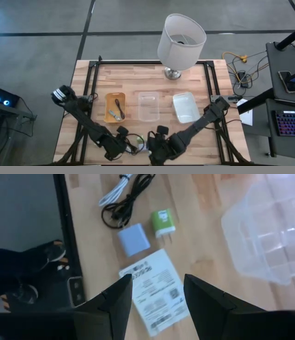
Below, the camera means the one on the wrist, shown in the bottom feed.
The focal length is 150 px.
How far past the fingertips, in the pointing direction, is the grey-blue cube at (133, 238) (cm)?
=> 13.1
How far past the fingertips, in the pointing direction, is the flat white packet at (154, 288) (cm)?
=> 10.5
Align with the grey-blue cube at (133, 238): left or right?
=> left
